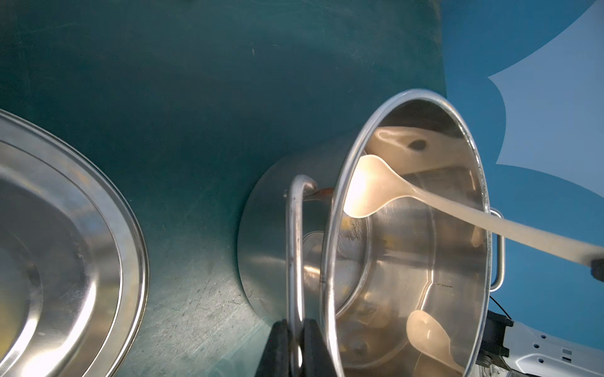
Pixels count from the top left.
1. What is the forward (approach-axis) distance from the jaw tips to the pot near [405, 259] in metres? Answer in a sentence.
It's 0.181 metres.
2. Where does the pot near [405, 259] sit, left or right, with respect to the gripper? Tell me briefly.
Right, as far as I can tell.
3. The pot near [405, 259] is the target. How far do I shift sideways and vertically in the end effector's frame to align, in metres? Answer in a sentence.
Shift 0.161 metres right and 0.136 metres down.
